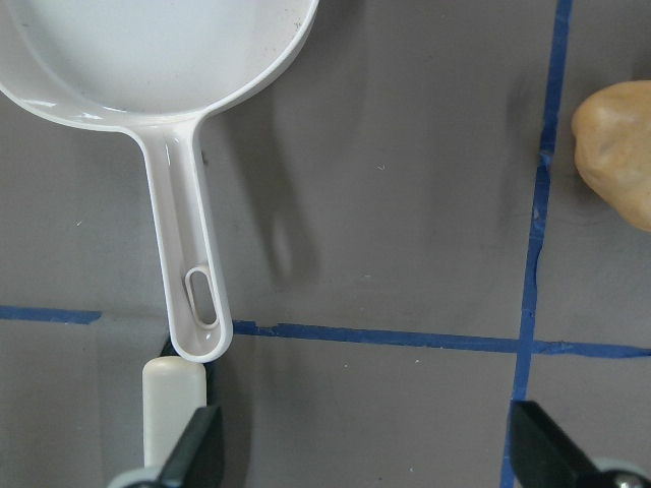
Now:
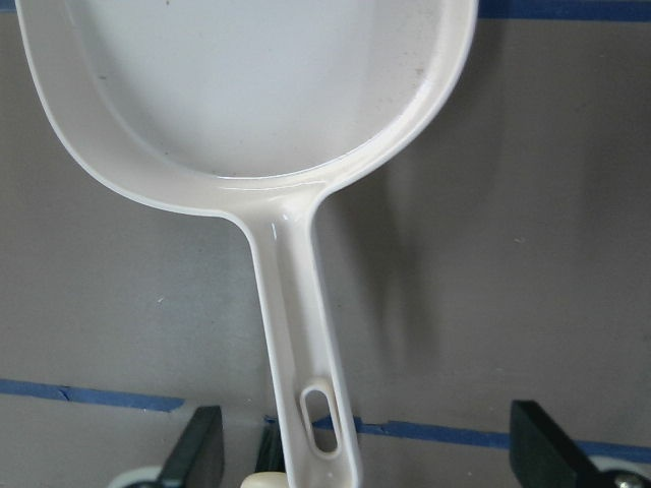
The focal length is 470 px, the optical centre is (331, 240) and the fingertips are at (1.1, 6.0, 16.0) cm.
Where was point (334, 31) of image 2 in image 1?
out of view
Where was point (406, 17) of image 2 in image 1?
out of view
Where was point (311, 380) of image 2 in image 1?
[195, 265]
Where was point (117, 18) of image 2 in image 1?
out of view
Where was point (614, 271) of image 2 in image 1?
[455, 193]
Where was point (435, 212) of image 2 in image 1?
[313, 146]
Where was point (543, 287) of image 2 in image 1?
[401, 206]
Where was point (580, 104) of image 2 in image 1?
[427, 55]
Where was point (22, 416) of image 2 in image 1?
out of view
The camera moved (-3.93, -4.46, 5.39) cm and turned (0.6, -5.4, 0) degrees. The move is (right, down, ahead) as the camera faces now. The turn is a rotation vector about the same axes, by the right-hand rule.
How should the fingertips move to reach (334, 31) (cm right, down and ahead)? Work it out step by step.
Match in image 1: out of view, so can't triangulate
Depth ≈ 23.5 cm
Right of the camera = (x − centre x) × depth / focal length = (334 − 331) × 23.5 / 470 = 0.1 cm
Down from the camera = (y − centre y) × depth / focal length = (31 − 240) × 23.5 / 470 = -10.4 cm
From the fingertips = (right, down, depth) − fingertips = (0.1, -10.4, 23.5) − (1.1, 6.0, 16.0) = (-1.0, -16.4, 7.5) cm
If I closed now, would that point be between the fingertips? no
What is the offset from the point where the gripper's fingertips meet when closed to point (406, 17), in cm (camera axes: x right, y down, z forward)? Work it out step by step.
Match in image 1: out of view, so can't triangulate
Depth ≈ 22.7 cm
Right of the camera = (x − centre x) × depth / focal length = (406 − 331) × 22.7 / 470 = 3.6 cm
Down from the camera = (y − centre y) × depth / focal length = (17 − 240) × 22.7 / 470 = -10.8 cm
From the fingertips = (right, down, depth) − fingertips = (3.6, -10.8, 22.7) − (1.1, 6.0, 16.0) = (2.5, -16.8, 6.7) cm
If I closed now, would that point be between the fingertips? no
